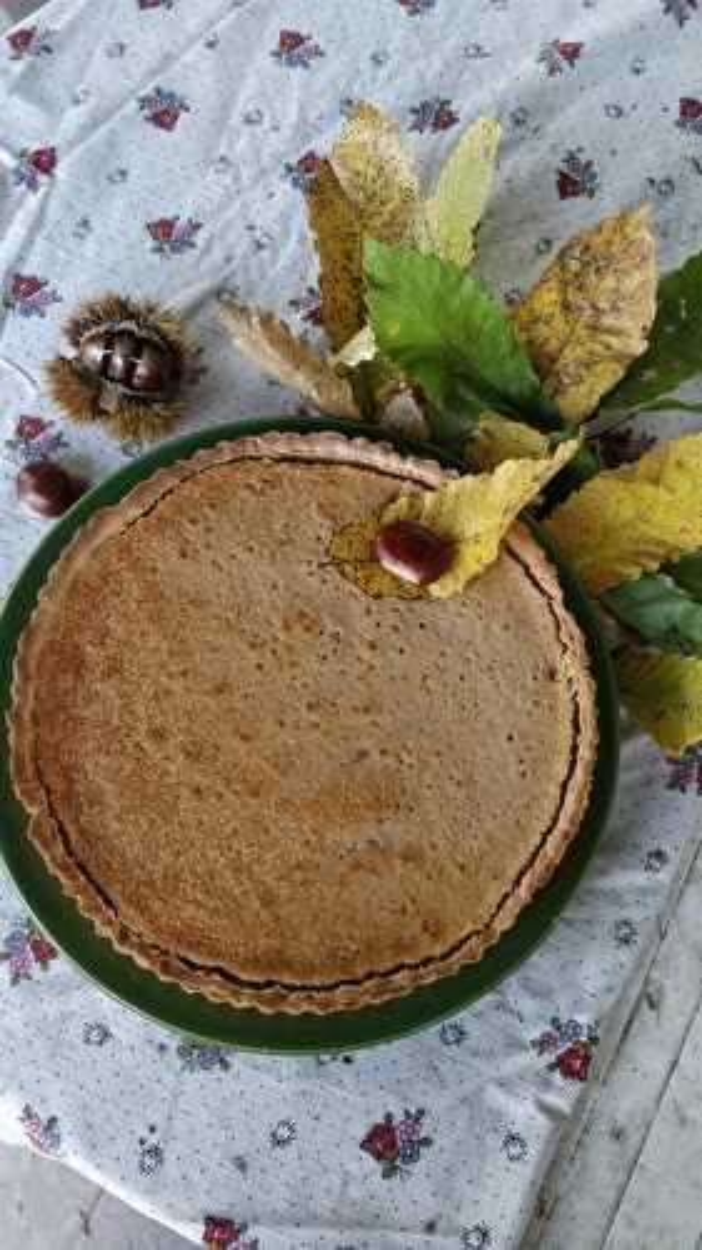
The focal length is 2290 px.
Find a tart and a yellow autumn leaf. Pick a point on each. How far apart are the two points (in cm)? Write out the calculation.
Tart: pixel (296, 733), depth ≈ 108.6 cm
Yellow autumn leaf: pixel (450, 521), depth ≈ 108.6 cm
Gap across the image ≈ 12.4 cm
Depth gap = 108.6 - 108.6 = 0.0 cm
Total distance = √(gap across the image² + depth gap²) = √(12.4² + 0.0²) = 12.4 cm
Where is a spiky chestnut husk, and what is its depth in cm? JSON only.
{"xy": [113, 393], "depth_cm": 119.1}
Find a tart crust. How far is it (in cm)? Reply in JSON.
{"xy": [226, 968], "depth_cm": 106.1}
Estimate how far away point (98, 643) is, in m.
1.087
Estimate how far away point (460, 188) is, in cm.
114.6
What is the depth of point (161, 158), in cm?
125.8
